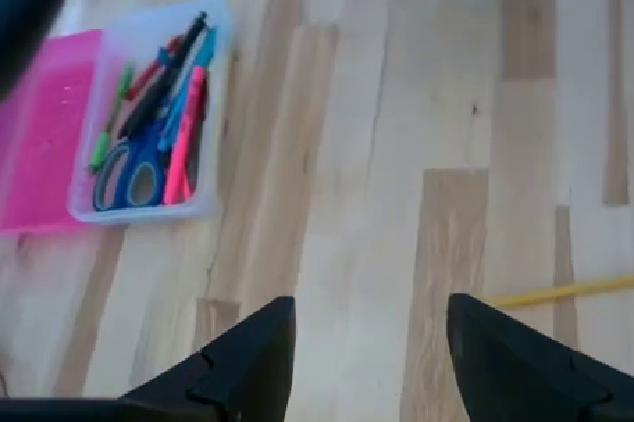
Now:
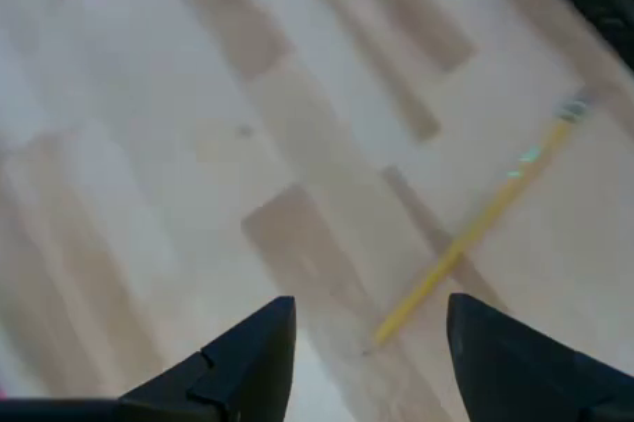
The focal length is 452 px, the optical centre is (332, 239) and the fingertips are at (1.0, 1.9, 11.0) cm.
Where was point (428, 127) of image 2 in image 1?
[620, 197]
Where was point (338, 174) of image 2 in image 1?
[523, 185]
